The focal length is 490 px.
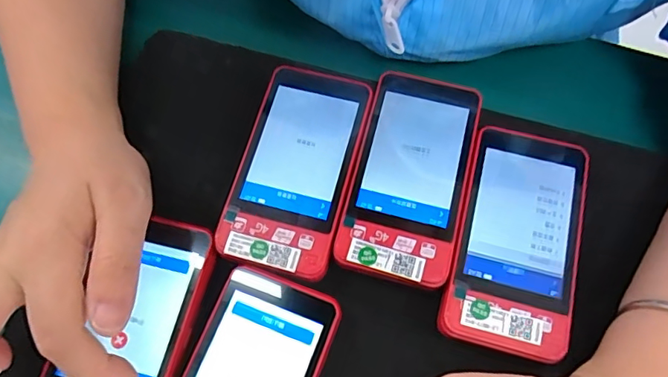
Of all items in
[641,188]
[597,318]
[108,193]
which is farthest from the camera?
[641,188]

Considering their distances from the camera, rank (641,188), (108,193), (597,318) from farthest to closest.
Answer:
1. (641,188)
2. (597,318)
3. (108,193)

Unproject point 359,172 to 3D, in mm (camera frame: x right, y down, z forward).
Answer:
(14, -9, 273)

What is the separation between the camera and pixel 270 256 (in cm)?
25.7

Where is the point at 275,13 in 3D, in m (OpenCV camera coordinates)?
(-0.041, -0.122, 0.343)

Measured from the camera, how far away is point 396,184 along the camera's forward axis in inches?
10.75

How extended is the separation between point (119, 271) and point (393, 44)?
0.589ft

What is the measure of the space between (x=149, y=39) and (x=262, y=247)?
0.566 ft

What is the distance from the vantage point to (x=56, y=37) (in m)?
0.270

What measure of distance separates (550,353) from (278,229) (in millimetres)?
148

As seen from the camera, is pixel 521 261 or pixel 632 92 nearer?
pixel 521 261

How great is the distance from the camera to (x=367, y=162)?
0.902 feet

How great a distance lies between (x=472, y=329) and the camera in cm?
24.3

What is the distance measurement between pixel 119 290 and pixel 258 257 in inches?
2.73

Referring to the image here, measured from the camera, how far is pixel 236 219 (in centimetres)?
26.4

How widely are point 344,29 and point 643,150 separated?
7.65 inches

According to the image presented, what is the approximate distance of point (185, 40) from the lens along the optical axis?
0.330 meters

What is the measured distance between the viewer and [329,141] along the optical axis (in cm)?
28.1

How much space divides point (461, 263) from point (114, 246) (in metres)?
0.167

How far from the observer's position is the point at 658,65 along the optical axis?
0.311 metres

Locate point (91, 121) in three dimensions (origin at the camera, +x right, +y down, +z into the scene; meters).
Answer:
(-0.126, -0.034, 0.256)

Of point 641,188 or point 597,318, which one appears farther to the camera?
point 641,188

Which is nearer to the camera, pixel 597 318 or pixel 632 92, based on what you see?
pixel 597 318
